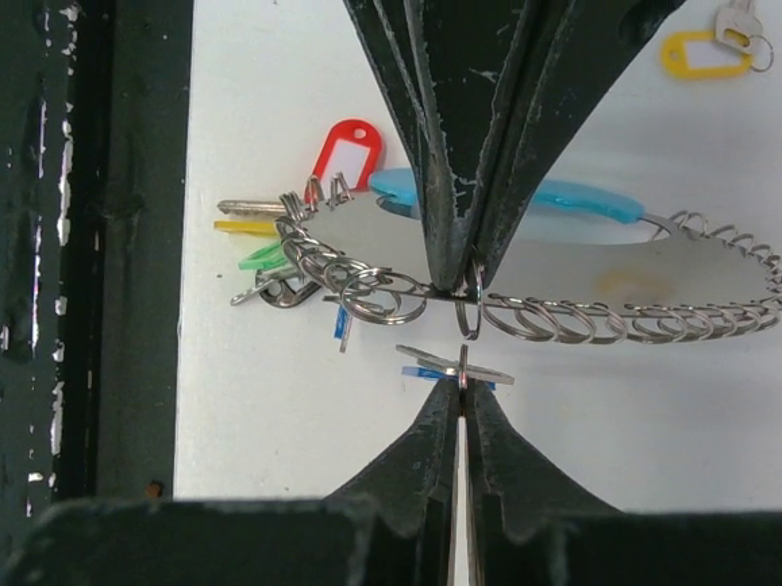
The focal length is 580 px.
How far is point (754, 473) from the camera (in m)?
0.282
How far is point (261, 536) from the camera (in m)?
0.032
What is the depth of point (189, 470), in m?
0.230
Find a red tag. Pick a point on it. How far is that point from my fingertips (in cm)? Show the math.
Where the fingertips would meet: at (461, 391), depth ≈ 14.9 cm
Red tag: at (354, 145), depth ≈ 24.3 cm
Forward = object depth − fingertip depth = 24.3 − 14.9 = 9.4 cm
Right of the fingertips ≈ -4.6 cm
Down from the fingertips ≈ -9.2 cm
Total distance = √(forward² + right² + down²) = √(9.4² + (-4.6)² + (-9.2)²) = 13.9 cm
